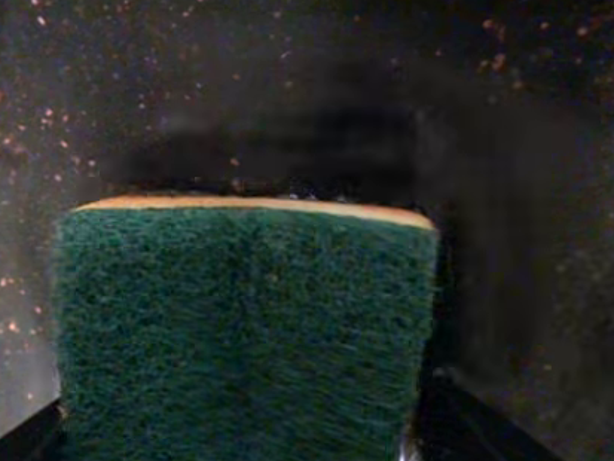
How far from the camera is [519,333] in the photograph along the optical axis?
97 mm

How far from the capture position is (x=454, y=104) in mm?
93

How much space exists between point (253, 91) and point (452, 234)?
0.047 m

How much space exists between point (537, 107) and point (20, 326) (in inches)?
4.45

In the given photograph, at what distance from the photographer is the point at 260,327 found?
0.077m

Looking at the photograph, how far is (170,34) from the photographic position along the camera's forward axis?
93mm

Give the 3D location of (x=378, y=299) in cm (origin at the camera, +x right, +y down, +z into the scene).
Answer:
(1.1, 1.1, 7.5)

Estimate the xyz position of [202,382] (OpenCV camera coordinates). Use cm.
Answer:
(-1.7, 2.5, 7.8)

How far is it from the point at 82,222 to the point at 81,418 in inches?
1.21

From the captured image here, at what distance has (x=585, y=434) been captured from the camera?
98 mm

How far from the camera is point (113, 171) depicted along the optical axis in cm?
9.5

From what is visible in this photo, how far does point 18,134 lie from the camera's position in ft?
0.312

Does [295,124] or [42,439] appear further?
[295,124]

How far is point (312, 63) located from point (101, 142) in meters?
0.045

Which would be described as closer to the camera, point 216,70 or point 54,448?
point 54,448

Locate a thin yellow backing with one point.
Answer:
[251,204]

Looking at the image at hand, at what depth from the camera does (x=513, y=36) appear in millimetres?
92
